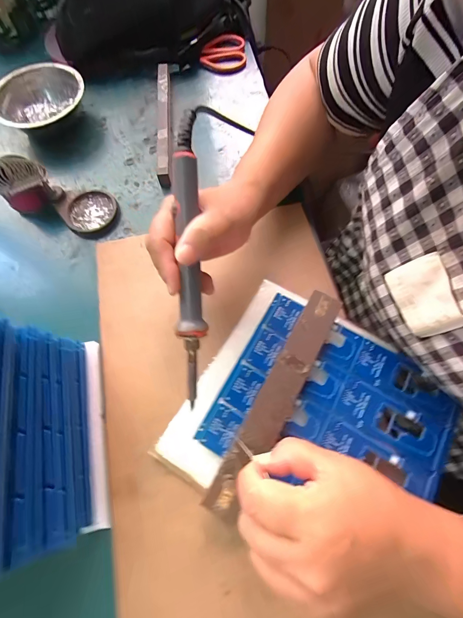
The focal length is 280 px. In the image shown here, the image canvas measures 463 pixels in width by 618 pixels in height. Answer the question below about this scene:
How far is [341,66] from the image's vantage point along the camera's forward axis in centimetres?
25.3

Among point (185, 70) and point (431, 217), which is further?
point (185, 70)

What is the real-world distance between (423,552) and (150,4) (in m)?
0.627

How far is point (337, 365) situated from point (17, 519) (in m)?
0.269

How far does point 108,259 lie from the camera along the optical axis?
13.25 inches

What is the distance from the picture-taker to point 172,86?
0.419 meters

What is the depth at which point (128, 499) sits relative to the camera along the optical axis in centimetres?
25.5

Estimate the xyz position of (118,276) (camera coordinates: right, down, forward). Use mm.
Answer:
(-130, -37, 325)

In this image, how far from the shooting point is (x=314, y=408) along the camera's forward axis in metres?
0.257

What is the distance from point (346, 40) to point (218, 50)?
0.279 m

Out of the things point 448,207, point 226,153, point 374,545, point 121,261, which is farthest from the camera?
point 226,153

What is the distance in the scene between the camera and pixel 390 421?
0.819 feet

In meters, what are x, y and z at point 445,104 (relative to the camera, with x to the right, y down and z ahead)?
(0.135, -0.129, 0.178)

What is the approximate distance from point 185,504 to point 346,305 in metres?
0.284

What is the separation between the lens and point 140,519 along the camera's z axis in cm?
25.0

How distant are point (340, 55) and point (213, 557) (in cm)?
44.8

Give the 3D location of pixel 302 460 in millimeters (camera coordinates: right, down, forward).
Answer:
(47, 100, 186)

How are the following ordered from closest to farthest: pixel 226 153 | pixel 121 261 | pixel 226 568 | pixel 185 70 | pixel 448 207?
1. pixel 448 207
2. pixel 226 568
3. pixel 121 261
4. pixel 226 153
5. pixel 185 70

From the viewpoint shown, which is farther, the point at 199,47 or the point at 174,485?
the point at 199,47

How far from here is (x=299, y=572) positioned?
0.479 ft

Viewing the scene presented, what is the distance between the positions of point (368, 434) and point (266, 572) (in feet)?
0.454

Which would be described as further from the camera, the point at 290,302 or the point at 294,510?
the point at 290,302

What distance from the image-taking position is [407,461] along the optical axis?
9.36 inches
